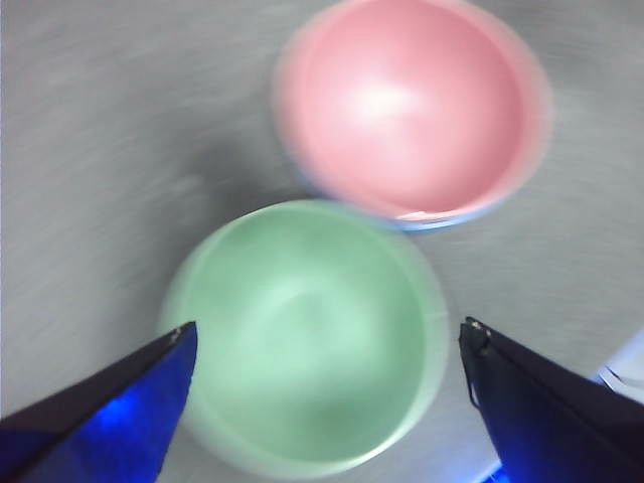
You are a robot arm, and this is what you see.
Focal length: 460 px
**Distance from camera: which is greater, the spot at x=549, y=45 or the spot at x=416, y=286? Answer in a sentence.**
Between the spot at x=416, y=286 and the spot at x=549, y=45, the one that lies farther from the camera is the spot at x=549, y=45.

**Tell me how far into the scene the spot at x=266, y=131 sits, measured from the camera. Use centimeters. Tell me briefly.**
The spot at x=266, y=131 is at a depth of 38.4 cm.

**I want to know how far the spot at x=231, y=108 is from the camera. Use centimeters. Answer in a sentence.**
Along the camera's viewing axis, the spot at x=231, y=108 is 39.3 cm out.

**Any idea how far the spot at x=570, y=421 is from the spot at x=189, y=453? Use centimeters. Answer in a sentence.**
The 3D distance between the spot at x=570, y=421 and the spot at x=189, y=453 comes to 6.2 cm.

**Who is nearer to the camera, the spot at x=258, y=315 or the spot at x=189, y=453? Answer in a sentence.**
When the spot at x=258, y=315 and the spot at x=189, y=453 are compared by distance to the camera, the closer is the spot at x=189, y=453.

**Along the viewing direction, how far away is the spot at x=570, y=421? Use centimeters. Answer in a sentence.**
Looking through the camera, the spot at x=570, y=421 is about 6.2 cm away.

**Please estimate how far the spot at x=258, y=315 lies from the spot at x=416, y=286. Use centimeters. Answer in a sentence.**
The Euclidean distance from the spot at x=258, y=315 to the spot at x=416, y=286 measures 12.2 cm.

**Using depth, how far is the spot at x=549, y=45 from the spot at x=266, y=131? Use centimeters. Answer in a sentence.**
Going straight from the spot at x=549, y=45 to the spot at x=266, y=131 covers 25.2 cm.

